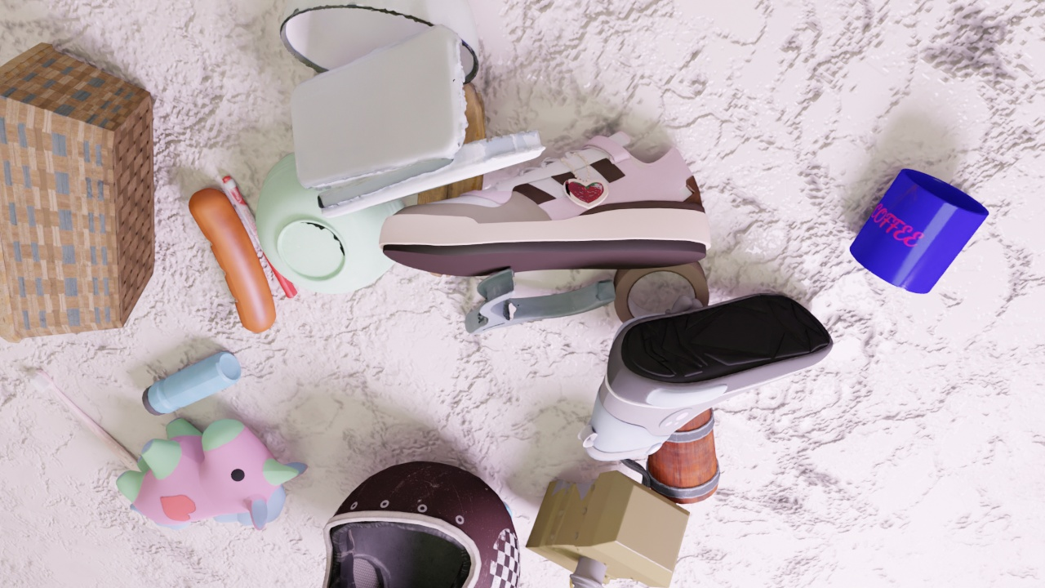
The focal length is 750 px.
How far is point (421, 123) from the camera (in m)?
0.549
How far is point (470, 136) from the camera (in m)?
0.681
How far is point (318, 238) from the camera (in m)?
0.686
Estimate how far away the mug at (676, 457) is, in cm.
82.1
